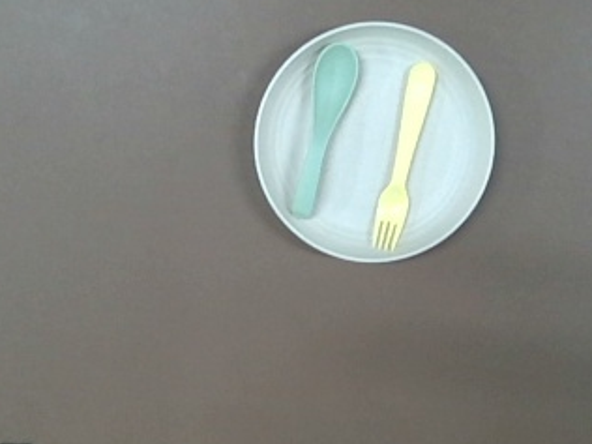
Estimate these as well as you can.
- plate position in the image: (375, 141)
- camera-to-spoon distance (inches): 24
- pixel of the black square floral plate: Not in view
- the point at (32, 364) z-depth (inches): 26
